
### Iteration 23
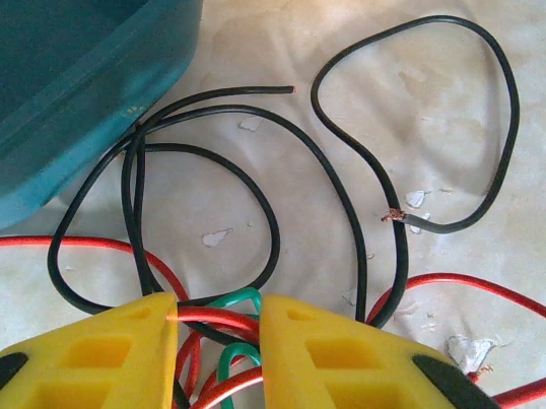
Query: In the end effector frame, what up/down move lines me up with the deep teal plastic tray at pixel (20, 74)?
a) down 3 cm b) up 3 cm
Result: b)
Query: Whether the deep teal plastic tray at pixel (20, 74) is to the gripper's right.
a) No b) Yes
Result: a)

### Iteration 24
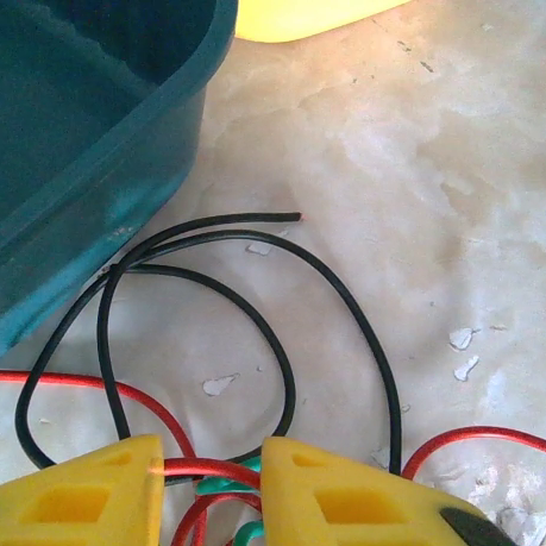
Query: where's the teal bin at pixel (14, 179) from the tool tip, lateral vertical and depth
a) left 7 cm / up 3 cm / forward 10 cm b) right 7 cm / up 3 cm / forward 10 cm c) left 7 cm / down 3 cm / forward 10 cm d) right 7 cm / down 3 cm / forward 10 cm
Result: a)
